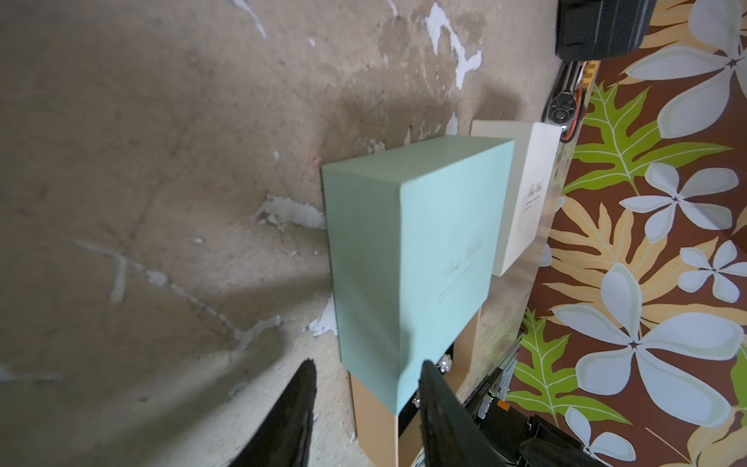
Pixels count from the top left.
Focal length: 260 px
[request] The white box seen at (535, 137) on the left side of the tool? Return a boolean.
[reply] false
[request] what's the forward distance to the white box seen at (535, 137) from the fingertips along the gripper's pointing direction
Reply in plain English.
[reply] Only counting the approach direction, the white box seen at (535, 137) is forward of the fingertip plane by 0.097 m.
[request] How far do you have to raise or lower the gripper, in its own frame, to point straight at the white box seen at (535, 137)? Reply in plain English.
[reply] For the arm to point straight at the white box seen at (535, 137), its up/down shift in the gripper's frame is 0.064 m up.
